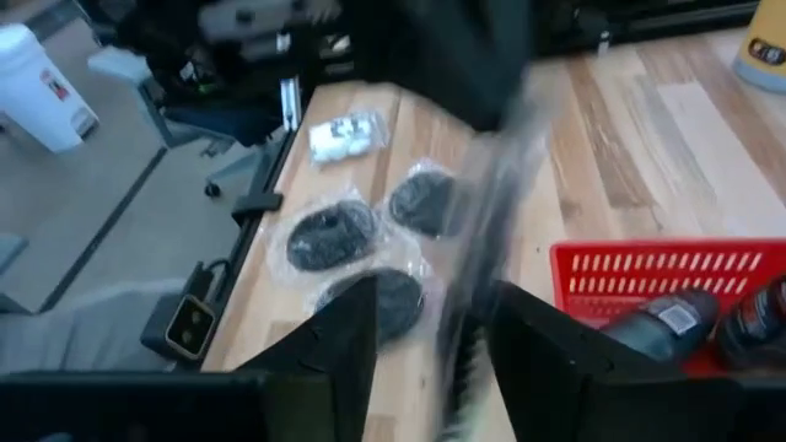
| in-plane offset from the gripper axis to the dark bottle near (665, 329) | Right 16.3 cm; down 9.7 cm. |
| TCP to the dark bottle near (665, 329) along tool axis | 11.7 cm. |
